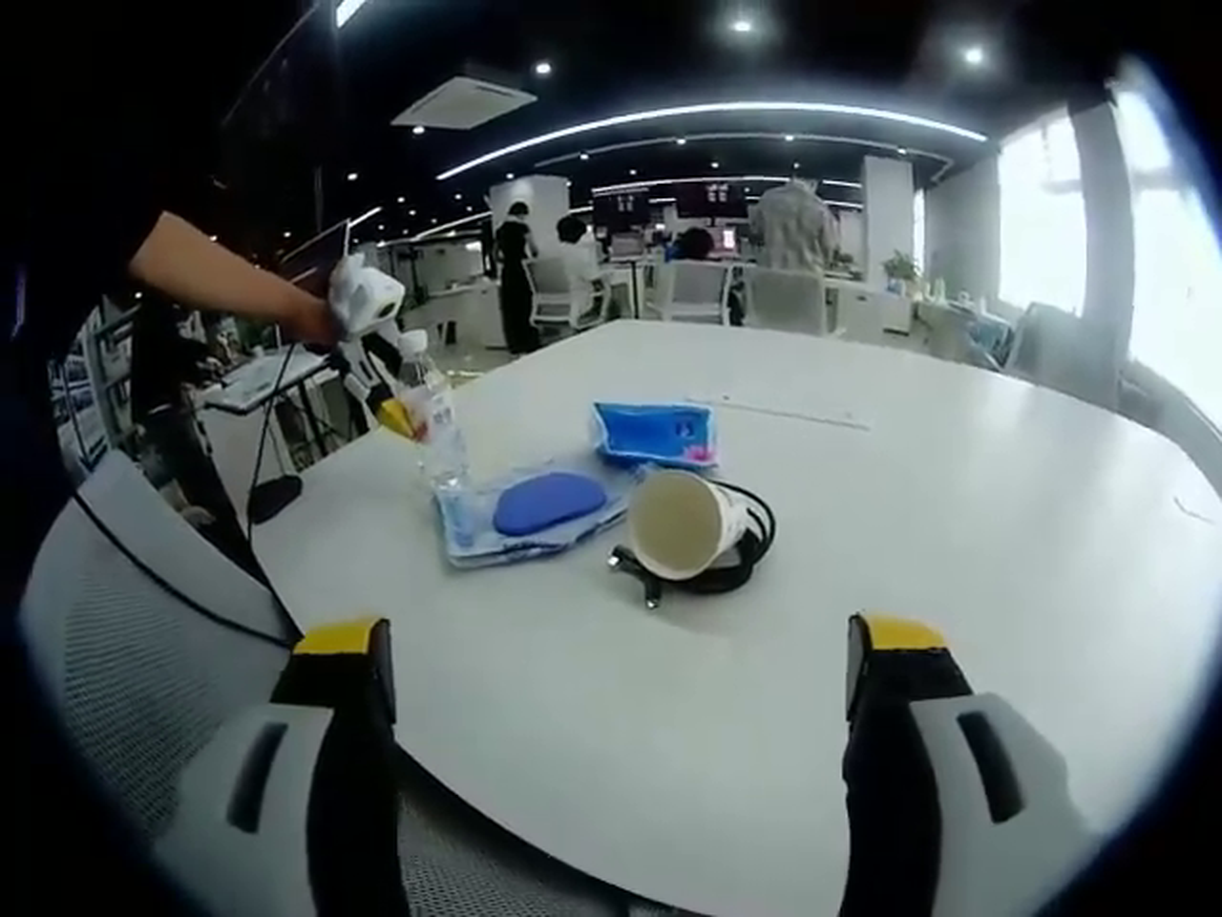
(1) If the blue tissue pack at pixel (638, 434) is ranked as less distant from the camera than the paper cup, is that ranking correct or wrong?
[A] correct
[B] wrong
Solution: [B] wrong
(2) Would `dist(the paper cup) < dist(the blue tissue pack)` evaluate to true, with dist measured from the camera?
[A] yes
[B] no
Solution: [A] yes
